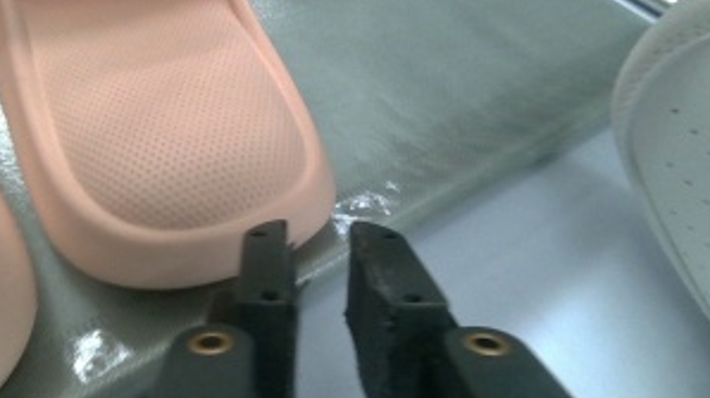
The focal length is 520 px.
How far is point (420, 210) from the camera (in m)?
0.176
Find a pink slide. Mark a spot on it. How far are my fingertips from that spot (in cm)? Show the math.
Where the fingertips would meet: pixel (332, 283), depth ≈ 11.2 cm
Pink slide: pixel (167, 144), depth ≈ 14.2 cm
Ahead = object depth − fingertip depth = 14.2 − 11.2 = 3.0 cm
Right of the fingertips ≈ -4.2 cm
Down from the fingertips ≈ -3.8 cm
Straight-line distance = √(ahead² + right² + down²) = √(3.0² + (-4.2)² + (-3.8)²) = 6.4 cm
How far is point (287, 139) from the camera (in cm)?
15.0
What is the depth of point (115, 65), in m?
0.159
